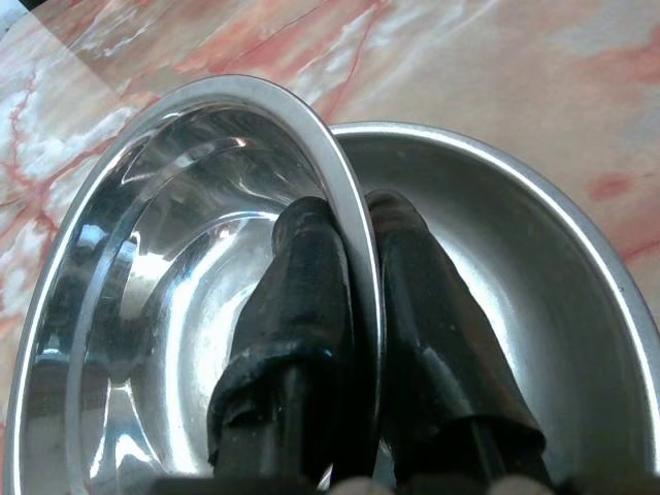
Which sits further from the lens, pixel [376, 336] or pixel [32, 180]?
pixel [32, 180]
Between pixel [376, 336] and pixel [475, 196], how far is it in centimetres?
8.5 cm
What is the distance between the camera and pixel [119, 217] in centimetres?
15.5 cm
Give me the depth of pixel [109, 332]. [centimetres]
16.0 cm
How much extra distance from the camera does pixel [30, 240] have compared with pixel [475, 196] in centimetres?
14.6 cm
